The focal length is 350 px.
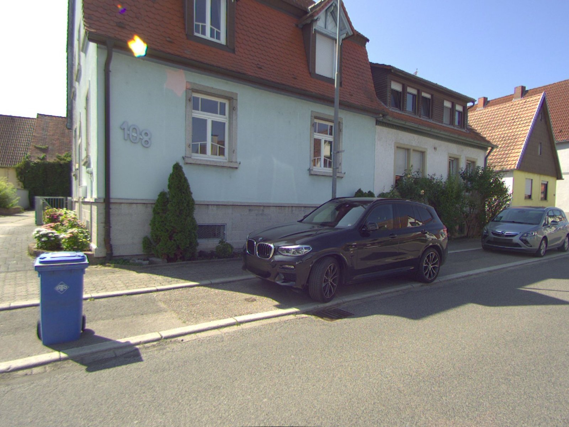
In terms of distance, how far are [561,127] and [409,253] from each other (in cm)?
2910

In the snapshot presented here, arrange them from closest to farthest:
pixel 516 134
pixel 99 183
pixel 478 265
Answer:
1. pixel 99 183
2. pixel 478 265
3. pixel 516 134

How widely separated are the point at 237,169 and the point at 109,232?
3.56 metres

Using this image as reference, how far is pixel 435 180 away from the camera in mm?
14370

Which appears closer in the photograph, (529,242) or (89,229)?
(89,229)

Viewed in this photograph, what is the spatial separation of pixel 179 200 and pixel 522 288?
284 inches

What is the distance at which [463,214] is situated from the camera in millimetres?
16081

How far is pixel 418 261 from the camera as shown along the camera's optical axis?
718 cm

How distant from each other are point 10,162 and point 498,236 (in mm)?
41507

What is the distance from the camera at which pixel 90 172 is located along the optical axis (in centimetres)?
770

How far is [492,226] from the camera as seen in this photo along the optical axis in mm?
12016

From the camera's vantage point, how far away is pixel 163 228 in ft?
26.0

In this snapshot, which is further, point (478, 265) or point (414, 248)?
point (478, 265)

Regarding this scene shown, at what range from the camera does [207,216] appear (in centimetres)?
911

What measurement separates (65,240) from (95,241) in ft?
2.26

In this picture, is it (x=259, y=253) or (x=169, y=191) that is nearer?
(x=259, y=253)

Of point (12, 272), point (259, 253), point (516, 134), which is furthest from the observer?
point (516, 134)

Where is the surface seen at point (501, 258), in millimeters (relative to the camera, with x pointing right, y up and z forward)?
(6341, -1258, 10309)

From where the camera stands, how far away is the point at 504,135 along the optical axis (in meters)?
21.9

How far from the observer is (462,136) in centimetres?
1625

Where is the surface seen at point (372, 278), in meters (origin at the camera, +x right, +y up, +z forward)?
(1.79, -1.27, 7.14)

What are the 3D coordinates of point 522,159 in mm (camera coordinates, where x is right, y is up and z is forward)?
(14424, 3141, 21401)

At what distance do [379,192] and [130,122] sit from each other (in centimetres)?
889
